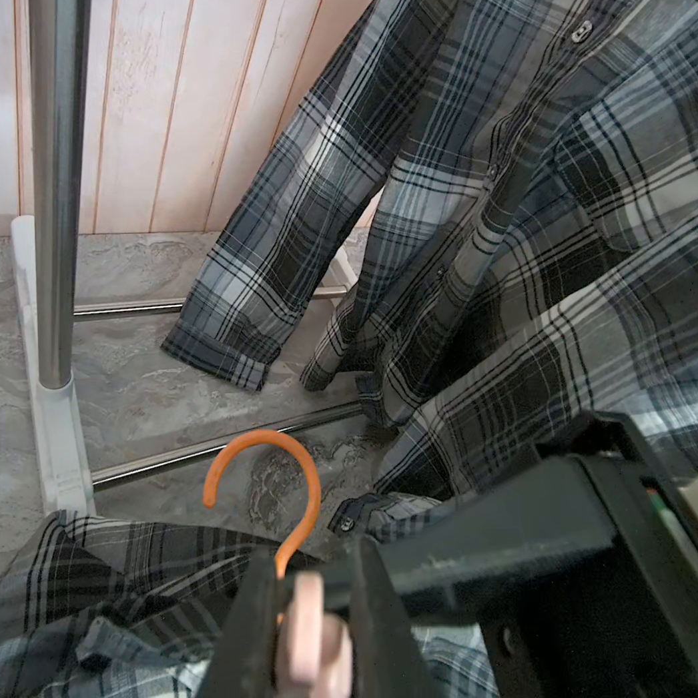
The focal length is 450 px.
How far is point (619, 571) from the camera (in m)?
0.091
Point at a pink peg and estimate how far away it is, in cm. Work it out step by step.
Position in the image: (309, 633)
Endpoints: (280, 634), (350, 634)
Apparent span = 350 − 280 = 70 px
Real span ≈ 1.0 cm
Depth = focal length × real span / apparent span = 450 × 1.0 / 70 = 6.4 cm
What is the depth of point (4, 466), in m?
0.356
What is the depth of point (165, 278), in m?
0.536
